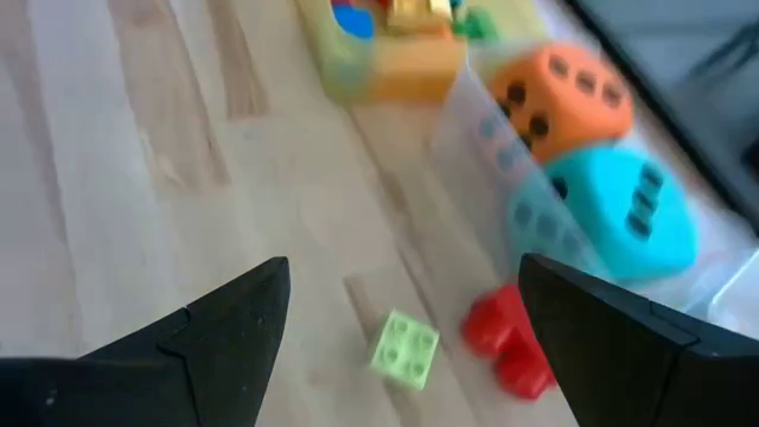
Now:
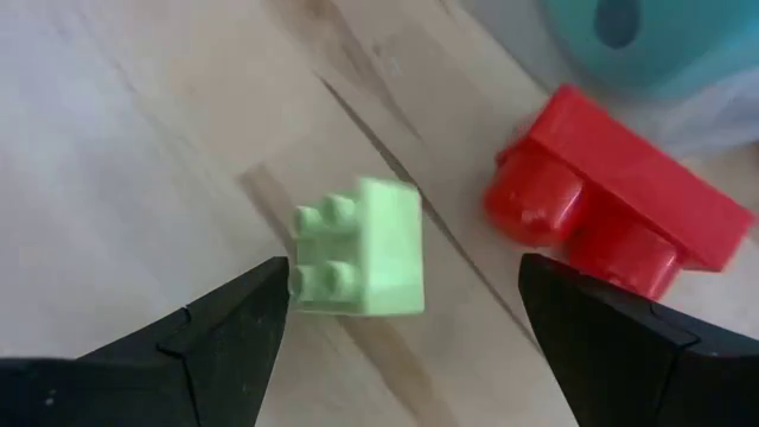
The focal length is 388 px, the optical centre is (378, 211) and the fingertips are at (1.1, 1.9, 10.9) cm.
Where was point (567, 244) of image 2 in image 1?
[500, 359]
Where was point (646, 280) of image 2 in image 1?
[532, 388]
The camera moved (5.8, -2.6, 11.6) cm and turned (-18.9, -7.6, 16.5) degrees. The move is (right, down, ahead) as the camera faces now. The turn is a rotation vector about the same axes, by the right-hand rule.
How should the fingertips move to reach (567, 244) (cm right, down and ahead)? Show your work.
Match in image 1: (500, 359)
Lens distortion: small
Without the rotation = (500, 359) rotated by (18.9, 7.6, -16.5) degrees = (570, 183)
Shift in y = 183 - 244 = -61 px
Pixels from centre = 183 - 211 = -28 px
Depth = (focal length * move down - pixels from centre * move ahead) / shift = (388 * (-2.6) - (-28) * 11.6) / (-61) = (-1008.8 - (-324.8)) / (-61) = -684 / (-61) = 11.2 cm
Right of the camera = (x - centre x) * depth / focal length = (567 - 378) * 11.2 / 388 = 5.5 cm
Down from the camera = (y - centre y) * depth / focal length = (244 - 211) * 11.2 / 388 = 1.0 cm
Offset = (right, down, depth) - fingertips = (5.5, 1.0, 11.2) - (1.1, 1.9, 10.9) = (4.4, -0.9, 0.3) cm
Between the fingers? maybe
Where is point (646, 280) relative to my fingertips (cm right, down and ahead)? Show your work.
Match in image 1: (532, 388)
Lens distortion: small
Without the rotation = (532, 388) rotated by (18.9, 7.6, -16.5) degrees = (608, 201)
Shift in y = 201 - 280 = -79 px
Pixels from centre = 201 - 211 = -10 px
Depth = (focal length * move down - pixels from centre * move ahead) / shift = (388 * (-2.6) - (-10) * 11.6) / (-79) = (-1008.8 - (-116)) / (-79) = -892.8 / (-79) = 11.3 cm
Right of the camera = (x - centre x) * depth / focal length = (646 - 378) * 11.3 / 388 = 7.8 cm
Down from the camera = (y - centre y) * depth / focal length = (280 - 211) * 11.3 / 388 = 2.0 cm
Offset = (right, down, depth) - fingertips = (7.8, 2.0, 11.3) - (1.1, 1.9, 10.9) = (6.7, 0.1, 0.4) cm
Between the fingers? no
